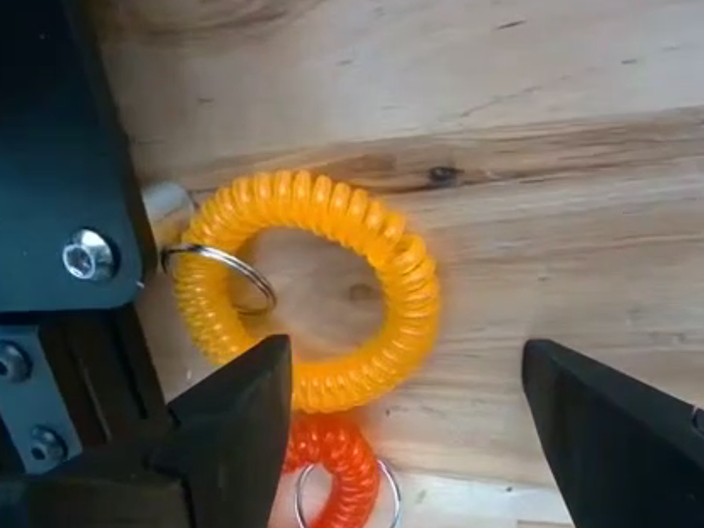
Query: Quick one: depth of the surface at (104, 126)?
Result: 3.5 inches
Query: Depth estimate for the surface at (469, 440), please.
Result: 4.5 inches
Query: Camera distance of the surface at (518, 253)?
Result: 3.8 inches
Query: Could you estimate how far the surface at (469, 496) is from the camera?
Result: 4.7 inches
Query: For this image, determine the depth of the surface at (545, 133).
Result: 3.4 inches
